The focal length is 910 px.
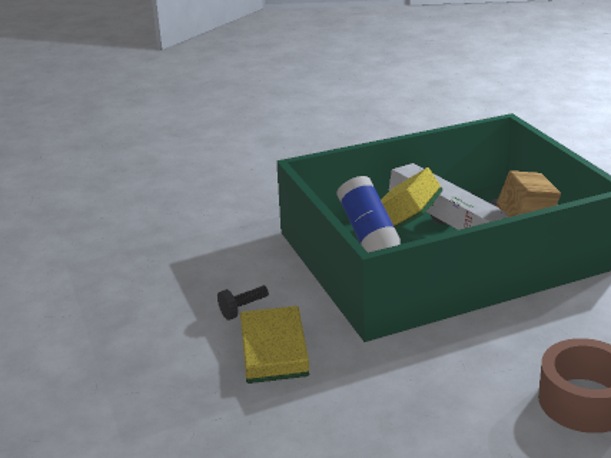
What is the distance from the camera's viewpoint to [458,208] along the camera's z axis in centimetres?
125.9

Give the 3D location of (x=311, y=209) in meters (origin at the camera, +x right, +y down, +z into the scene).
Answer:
(0.008, -0.026, 1.212)

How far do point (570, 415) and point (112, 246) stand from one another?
71.0 cm

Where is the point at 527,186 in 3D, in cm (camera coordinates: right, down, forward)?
(29.5, -5.6, 119.5)

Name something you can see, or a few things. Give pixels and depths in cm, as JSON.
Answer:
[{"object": "bolt", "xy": [241, 299], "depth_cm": 118.2}, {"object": "bottle", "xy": [367, 215], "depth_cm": 118.2}, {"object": "sponge", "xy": [411, 198], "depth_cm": 120.4}, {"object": "block", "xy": [527, 193], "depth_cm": 118.8}]

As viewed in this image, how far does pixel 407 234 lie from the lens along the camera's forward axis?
1347 millimetres

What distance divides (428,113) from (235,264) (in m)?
0.624

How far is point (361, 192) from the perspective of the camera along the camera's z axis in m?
1.197

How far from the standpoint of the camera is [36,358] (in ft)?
3.723

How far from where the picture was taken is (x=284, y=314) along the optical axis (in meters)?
1.146

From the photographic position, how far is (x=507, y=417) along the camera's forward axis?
3.275 feet

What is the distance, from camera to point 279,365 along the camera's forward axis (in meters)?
1.063

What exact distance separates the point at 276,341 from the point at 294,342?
0.83 inches

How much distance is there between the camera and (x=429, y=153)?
4.573 ft
